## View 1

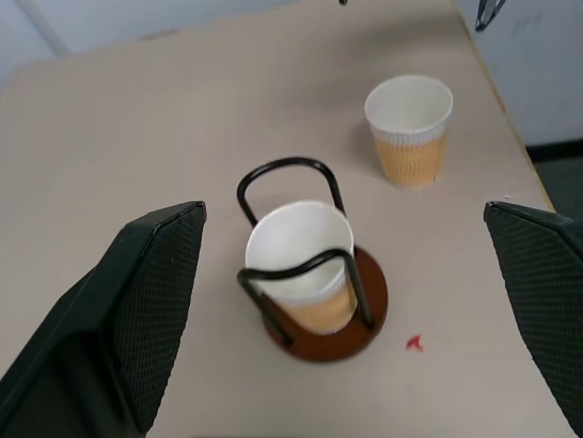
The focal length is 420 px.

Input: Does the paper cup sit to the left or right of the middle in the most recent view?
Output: Right.
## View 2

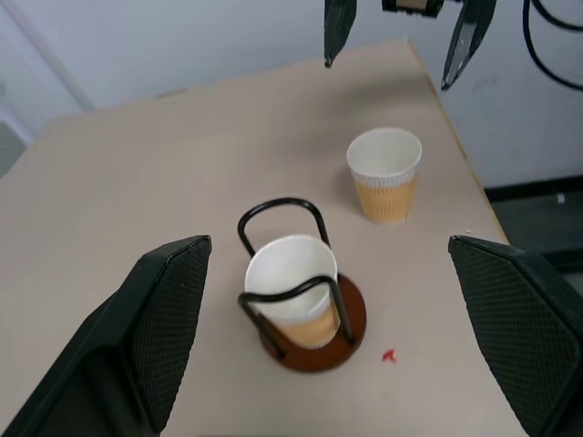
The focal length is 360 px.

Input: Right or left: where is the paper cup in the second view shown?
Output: Right.
